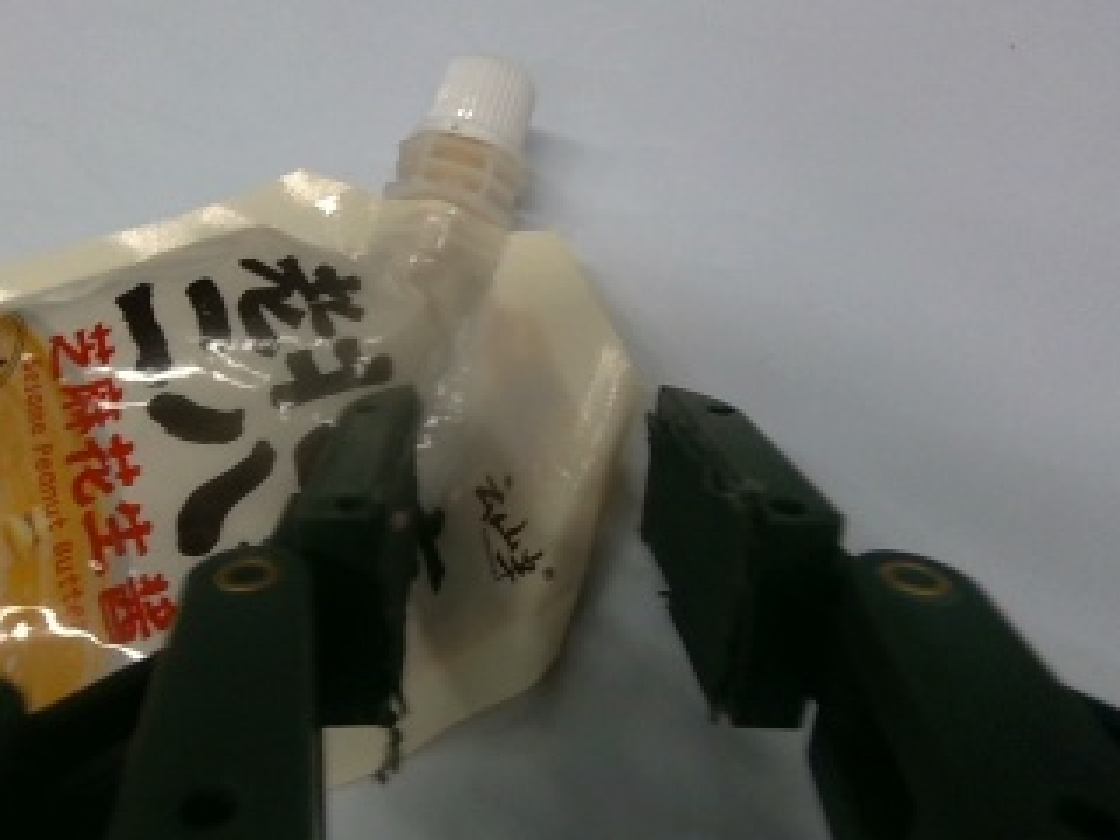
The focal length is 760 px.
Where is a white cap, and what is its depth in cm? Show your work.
Location: (481, 92)
Opposite edges: (437, 84), (531, 113)
Size in the image = √((531 - 437)² + (113 - 84)²) = 98 px
True size ≈ 1.7 cm
Distance = focal length × true size / size in the image = 760 × 1.7 / 98 = 13.2 cm
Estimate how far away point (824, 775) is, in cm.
7.0
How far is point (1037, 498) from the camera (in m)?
0.106
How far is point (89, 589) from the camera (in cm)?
9.5
